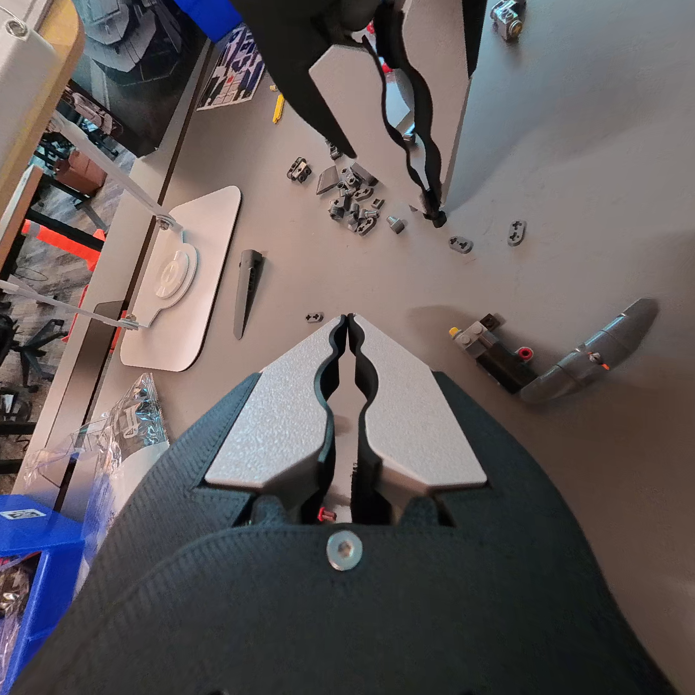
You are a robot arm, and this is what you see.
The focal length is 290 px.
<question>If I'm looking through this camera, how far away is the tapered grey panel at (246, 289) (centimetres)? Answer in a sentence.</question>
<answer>From the lens, the tapered grey panel at (246, 289) is about 27.5 cm away.</answer>
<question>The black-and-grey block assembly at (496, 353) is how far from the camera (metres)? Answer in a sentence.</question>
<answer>Along the camera's viewing axis, the black-and-grey block assembly at (496, 353) is 0.147 m out.</answer>
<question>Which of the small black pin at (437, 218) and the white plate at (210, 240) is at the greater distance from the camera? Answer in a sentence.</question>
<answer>In terms of distance to the camera, between the small black pin at (437, 218) and the white plate at (210, 240) the larger belongs to the white plate.</answer>
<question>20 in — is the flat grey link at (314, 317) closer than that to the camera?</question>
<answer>yep</answer>
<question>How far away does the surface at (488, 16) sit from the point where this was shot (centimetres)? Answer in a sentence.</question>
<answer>The range from the camera to the surface at (488, 16) is 22.8 cm.</answer>
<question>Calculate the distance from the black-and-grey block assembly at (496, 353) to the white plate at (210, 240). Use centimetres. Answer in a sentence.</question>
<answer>The 3D distance between the black-and-grey block assembly at (496, 353) and the white plate at (210, 240) comes to 33.0 cm.</answer>
